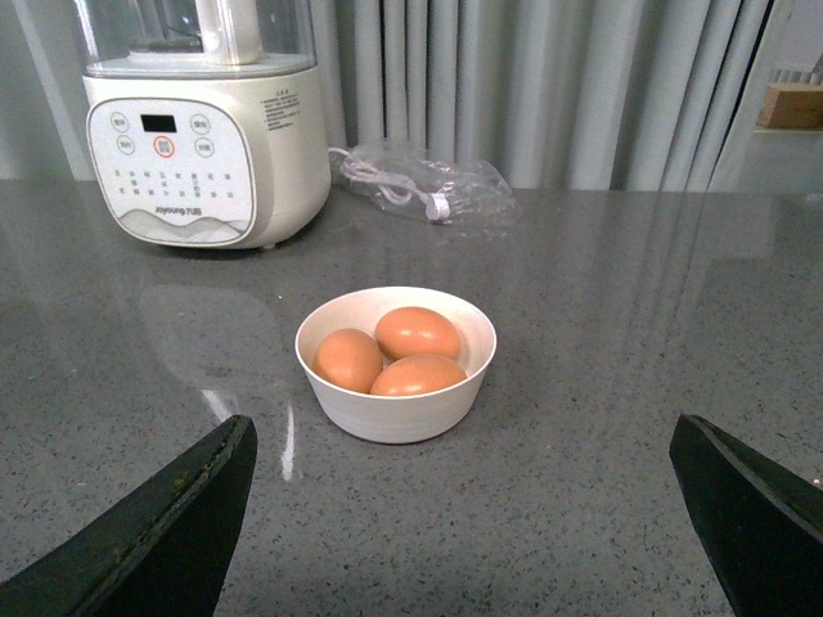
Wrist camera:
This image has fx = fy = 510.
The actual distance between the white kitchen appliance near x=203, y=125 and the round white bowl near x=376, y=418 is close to 30 cm.
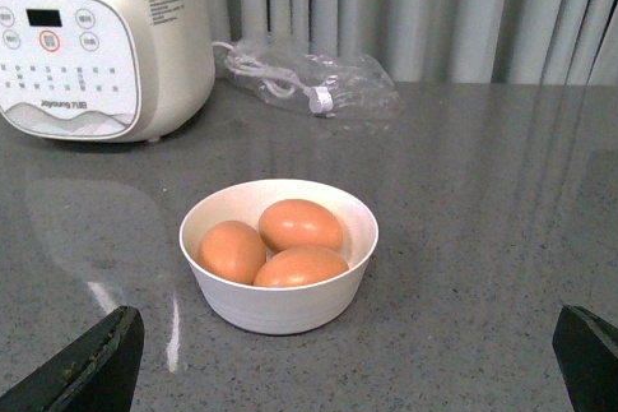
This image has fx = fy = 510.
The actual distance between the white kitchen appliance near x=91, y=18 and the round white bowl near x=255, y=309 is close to 30 cm.
